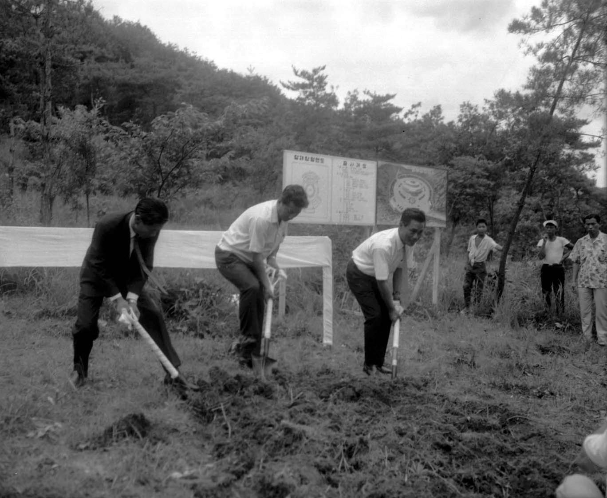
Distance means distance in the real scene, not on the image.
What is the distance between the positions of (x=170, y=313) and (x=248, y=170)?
1499cm

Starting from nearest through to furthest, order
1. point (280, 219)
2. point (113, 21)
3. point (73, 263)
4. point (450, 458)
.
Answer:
point (450, 458) → point (280, 219) → point (73, 263) → point (113, 21)

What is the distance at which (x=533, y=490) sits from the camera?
3334 mm

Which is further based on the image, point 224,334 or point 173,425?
point 224,334

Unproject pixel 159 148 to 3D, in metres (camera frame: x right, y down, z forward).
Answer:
(-2.38, -1.67, 10.38)

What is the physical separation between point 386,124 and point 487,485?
99.2ft

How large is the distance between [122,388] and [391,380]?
2108mm

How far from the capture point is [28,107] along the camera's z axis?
22.5m

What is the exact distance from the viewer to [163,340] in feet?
15.1

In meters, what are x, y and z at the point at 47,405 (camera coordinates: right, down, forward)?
(-1.66, 1.01, 4.07)

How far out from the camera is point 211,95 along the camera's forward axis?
32.0 meters

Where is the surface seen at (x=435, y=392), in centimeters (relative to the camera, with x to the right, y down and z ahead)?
(108, 117, 514)

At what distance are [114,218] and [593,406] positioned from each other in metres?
4.17

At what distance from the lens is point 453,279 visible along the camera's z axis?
1070cm

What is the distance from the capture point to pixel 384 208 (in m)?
9.36

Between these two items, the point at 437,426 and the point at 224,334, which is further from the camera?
the point at 224,334

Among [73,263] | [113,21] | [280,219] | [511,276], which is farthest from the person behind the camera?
[113,21]

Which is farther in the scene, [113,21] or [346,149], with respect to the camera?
[113,21]

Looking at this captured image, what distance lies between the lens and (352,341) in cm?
714

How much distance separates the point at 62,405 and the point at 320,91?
94.4 ft

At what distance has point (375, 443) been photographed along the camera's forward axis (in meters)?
3.78

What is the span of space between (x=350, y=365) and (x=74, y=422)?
9.59ft

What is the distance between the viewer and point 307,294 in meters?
8.50
